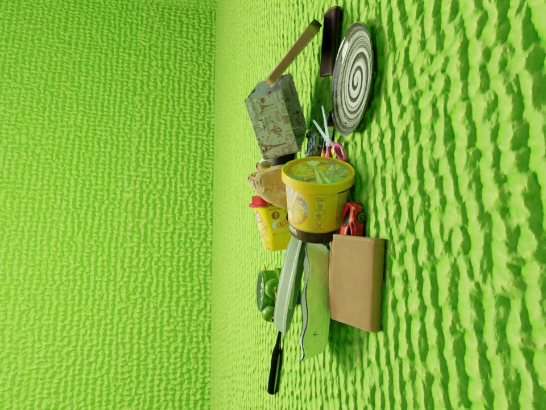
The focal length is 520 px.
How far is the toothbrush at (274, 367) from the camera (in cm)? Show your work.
Opposite edges: (280, 331), (272, 394)
Real size across the line of sight ≈ 15.5 cm
Size in pixels = √((280 − 272)² + (394 − 331)²) = 64 px
Depth = focal length × real size / size in pixels = 520 × 15.5 / 64 = 125.9 cm
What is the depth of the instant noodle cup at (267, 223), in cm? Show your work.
Opposite edges: (258, 195), (278, 250)
Real size across the line of sight ≈ 12.9 cm
Size in pixels = √((278 − 258)² + (250 − 195)²) = 59 px
Depth = focal length × real size / size in pixels = 520 × 12.9 / 59 = 113.7 cm
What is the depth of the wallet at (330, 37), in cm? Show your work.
Opposite edges: (333, 6), (328, 76)
Real size across the line of sight ≈ 13.2 cm
Size in pixels = √((333 − 328)² + (76 − 6)²) = 70 px
Depth = focal length × real size / size in pixels = 520 × 13.2 / 70 = 98.1 cm
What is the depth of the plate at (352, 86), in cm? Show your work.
Opposite edges: (356, 22), (347, 135)
Real size across the line of sight ≈ 18.4 cm
Size in pixels = √((356 − 347)² + (135 − 22)²) = 113 px
Depth = focal length × real size / size in pixels = 520 × 18.4 / 113 = 84.7 cm
